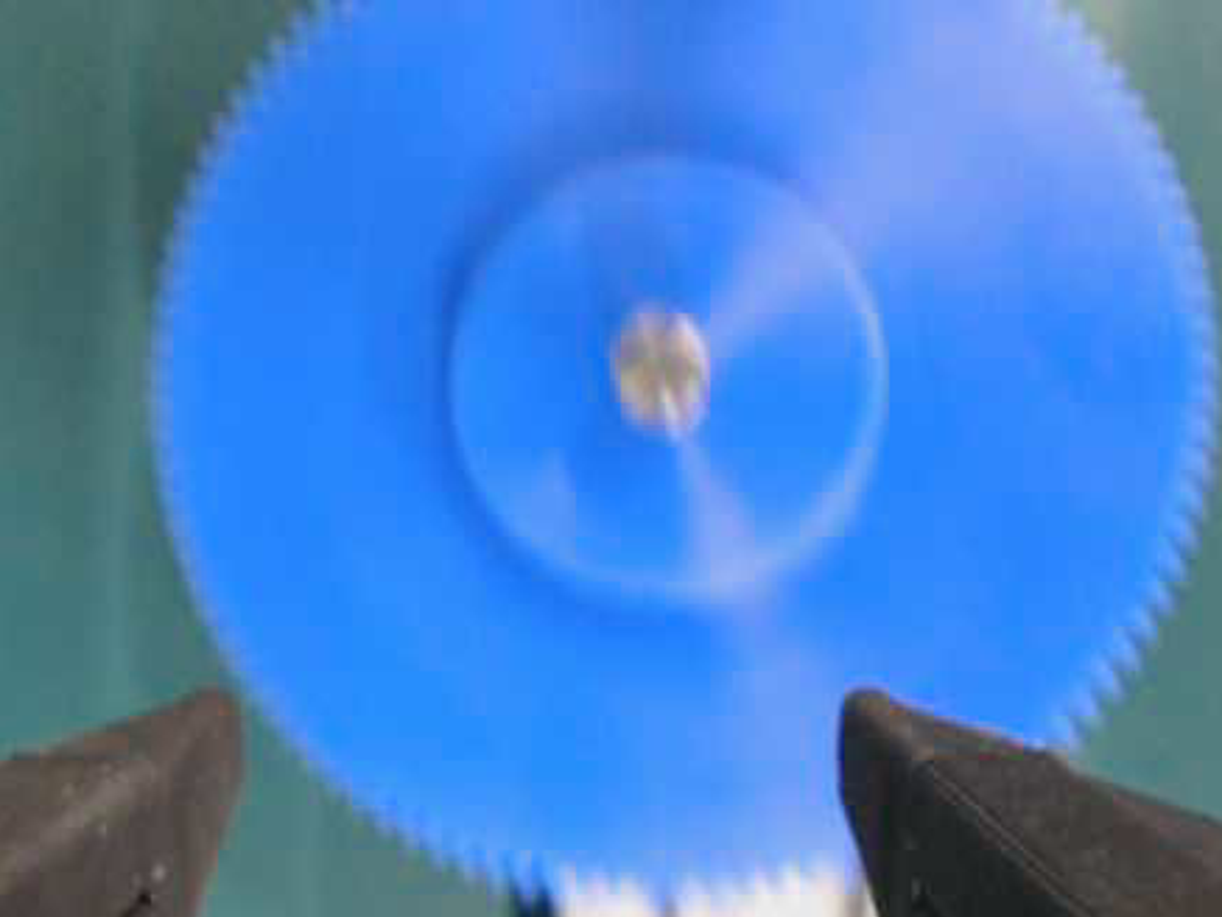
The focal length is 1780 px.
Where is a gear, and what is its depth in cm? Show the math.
Pixel: (678, 616)
Opposite edges: (160, 447), (1209, 447)
Span in pixels = 1209 - 160 = 1049 px
Physical span: about 15.2 cm
Depth = focal length * physical span / span in pixels = 1780 * 15.2 / 1049 = 25.8 cm
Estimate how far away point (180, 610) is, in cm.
31.4
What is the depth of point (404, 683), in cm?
26.3
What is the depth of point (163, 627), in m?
0.315
